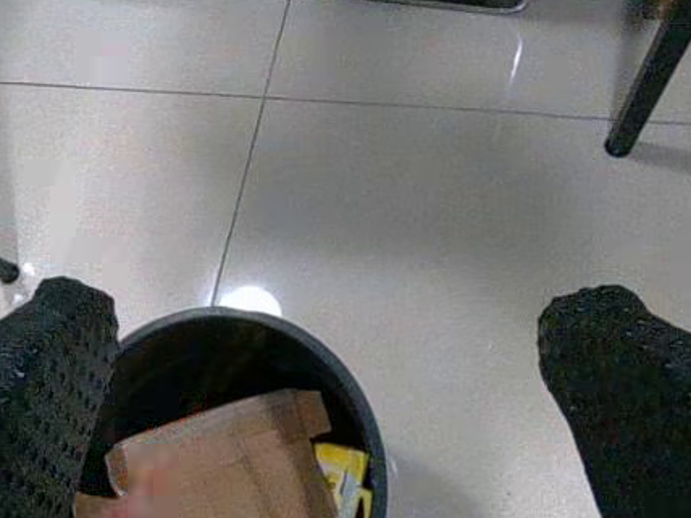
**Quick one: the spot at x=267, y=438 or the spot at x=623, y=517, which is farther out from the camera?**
the spot at x=267, y=438

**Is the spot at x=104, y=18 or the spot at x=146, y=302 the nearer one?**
the spot at x=146, y=302

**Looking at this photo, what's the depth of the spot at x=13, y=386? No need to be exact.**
around 6 centimeters

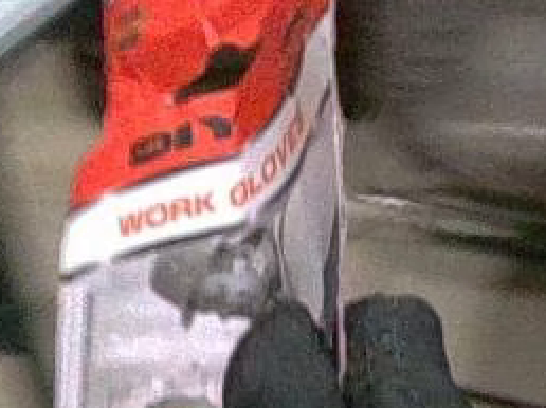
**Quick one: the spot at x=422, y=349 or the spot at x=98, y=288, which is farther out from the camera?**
the spot at x=98, y=288

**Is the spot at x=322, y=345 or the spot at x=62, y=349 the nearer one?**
the spot at x=322, y=345

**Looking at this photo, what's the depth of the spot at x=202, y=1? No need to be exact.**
around 14 centimeters

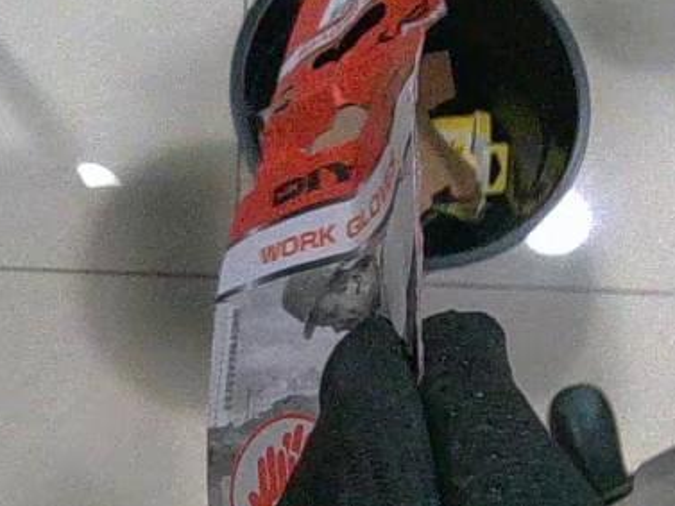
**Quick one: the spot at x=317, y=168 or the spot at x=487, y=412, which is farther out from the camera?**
the spot at x=317, y=168

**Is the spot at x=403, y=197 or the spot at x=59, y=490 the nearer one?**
the spot at x=403, y=197

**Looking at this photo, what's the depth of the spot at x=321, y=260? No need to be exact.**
around 13 centimeters

